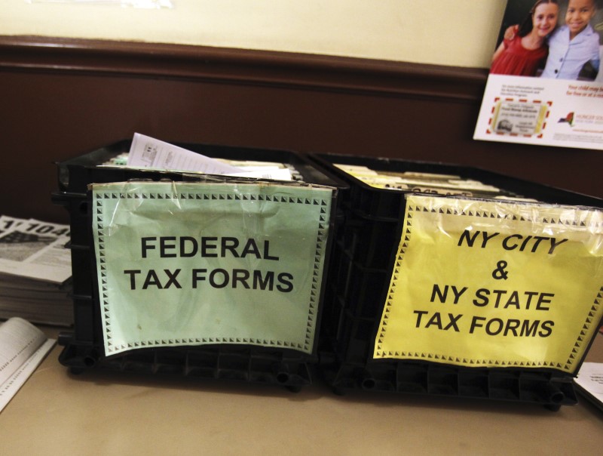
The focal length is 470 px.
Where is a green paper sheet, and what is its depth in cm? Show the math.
Pixel: (210, 263)
Endpoints: (97, 266), (323, 261)
Apparent span = √((323 − 97)² + (266 − 261)²) = 226 px
Real span ≈ 26.5 cm
Distance from the camera = focal length × real span / apparent span = 470 × 26.5 / 226 = 55.1 cm
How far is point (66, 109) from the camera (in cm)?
87.2
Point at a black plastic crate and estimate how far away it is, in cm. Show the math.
Pixel: (184, 355)
Endpoints: (57, 192), (308, 383)
Apparent span = √((308 − 57)² + (383 − 192)²) = 315 px
Real span ≈ 39.5 cm
Distance from the camera = focal length × real span / apparent span = 470 × 39.5 / 315 = 58.9 cm
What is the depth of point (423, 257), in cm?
54.8
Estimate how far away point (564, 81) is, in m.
0.841
